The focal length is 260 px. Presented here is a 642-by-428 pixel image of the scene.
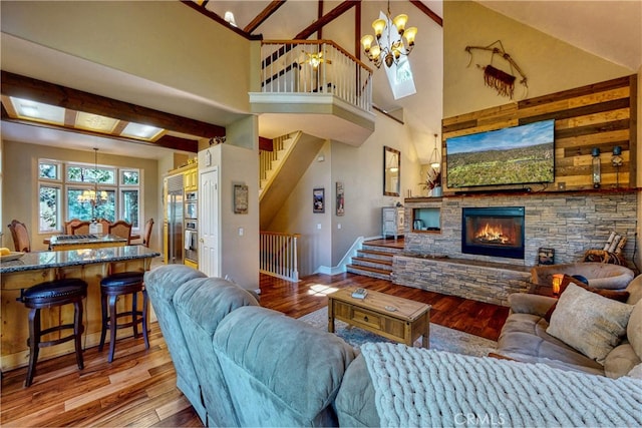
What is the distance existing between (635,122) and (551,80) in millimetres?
1177

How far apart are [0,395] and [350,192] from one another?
578 centimetres

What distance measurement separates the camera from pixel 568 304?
1.98 meters

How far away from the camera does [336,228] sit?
6.05 m

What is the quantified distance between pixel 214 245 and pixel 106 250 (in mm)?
1406

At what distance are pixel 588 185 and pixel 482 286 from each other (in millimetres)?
2023

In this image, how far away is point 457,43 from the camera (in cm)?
479

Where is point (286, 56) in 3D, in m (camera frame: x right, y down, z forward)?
(-0.70, -3.21, 5.36)

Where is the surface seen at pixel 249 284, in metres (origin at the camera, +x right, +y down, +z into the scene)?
(-1.22, 1.20, 4.49)

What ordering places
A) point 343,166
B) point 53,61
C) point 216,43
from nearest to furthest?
point 53,61
point 216,43
point 343,166

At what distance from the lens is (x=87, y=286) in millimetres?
2637

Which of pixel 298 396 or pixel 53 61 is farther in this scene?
pixel 53 61

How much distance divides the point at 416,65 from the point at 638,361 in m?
6.95

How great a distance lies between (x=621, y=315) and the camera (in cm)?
168

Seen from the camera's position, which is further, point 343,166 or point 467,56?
point 343,166

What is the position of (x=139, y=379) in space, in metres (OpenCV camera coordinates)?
(-1.51, 1.38, 2.20)

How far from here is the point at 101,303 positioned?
2.66 metres

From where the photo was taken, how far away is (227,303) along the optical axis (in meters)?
1.21

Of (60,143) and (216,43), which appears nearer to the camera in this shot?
(216,43)

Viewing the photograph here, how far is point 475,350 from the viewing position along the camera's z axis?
106 inches

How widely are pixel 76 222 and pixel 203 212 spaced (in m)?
4.02

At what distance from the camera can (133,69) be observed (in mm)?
3170

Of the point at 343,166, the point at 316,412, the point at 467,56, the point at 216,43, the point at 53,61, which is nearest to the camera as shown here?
the point at 316,412
